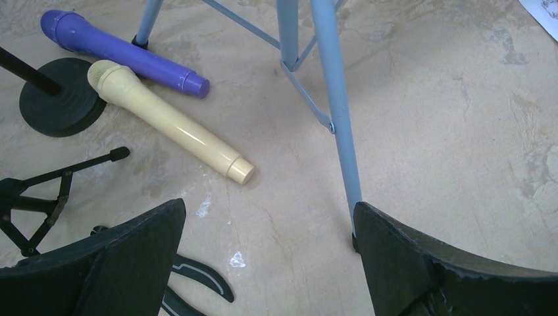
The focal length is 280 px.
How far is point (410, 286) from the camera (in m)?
0.084
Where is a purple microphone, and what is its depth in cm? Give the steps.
Location: (125, 54)
Endpoints: (41, 17), (205, 97)
Size in pixels = √((205 − 41)² + (97 − 17)²) = 182 px
True size ≈ 23.2 cm
Distance = focal length × true size ÷ size in pixels = 280 × 23.2 ÷ 182 = 35.7 cm
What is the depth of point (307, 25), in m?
0.387
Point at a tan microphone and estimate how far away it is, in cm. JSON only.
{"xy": [168, 123], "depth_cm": 32.2}
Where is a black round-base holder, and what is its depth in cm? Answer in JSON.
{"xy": [60, 97], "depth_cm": 35.5}
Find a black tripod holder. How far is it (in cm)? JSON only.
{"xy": [64, 174], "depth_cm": 29.3}
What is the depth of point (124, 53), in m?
0.353
